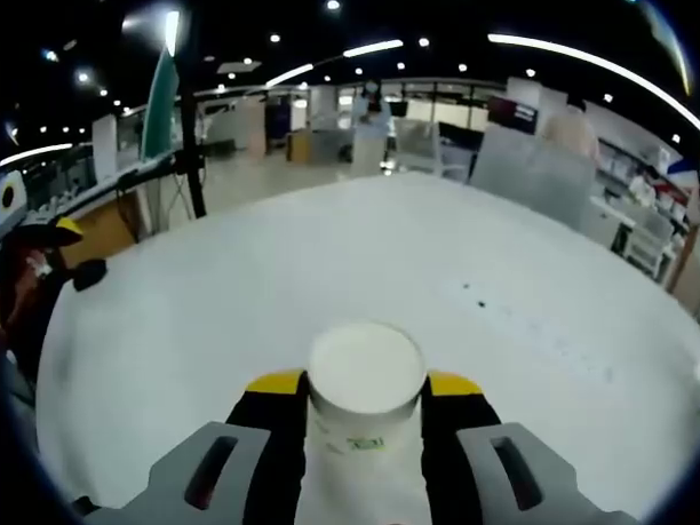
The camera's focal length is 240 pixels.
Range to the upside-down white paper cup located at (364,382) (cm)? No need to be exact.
roughly 9 centimetres
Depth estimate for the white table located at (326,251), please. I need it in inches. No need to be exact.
roughly 13 inches
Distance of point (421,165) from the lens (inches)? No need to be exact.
roughly 69 inches
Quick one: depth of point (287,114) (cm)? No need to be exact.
roughly 497 centimetres
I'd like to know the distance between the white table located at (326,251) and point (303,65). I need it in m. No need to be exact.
roughly 6.09 metres
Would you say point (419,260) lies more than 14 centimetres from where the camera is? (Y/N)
Y
